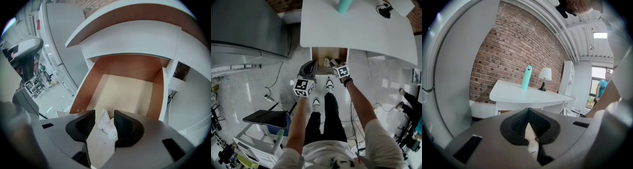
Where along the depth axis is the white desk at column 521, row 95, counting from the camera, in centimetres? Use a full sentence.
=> Looking through the camera, the white desk at column 521, row 95 is about 24.3 centimetres away.
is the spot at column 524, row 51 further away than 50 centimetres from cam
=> yes
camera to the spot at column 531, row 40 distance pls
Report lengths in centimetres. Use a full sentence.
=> Looking through the camera, the spot at column 531, row 40 is about 74.8 centimetres away.
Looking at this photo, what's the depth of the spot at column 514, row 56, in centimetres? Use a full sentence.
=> The spot at column 514, row 56 appears at a camera distance of 67.3 centimetres.
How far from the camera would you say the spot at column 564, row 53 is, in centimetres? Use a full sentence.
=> Relative to the camera, the spot at column 564, row 53 sits at a depth of 150.8 centimetres.
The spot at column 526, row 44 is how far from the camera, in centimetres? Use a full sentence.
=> From where the picture was taken, the spot at column 526, row 44 is about 71.9 centimetres away.
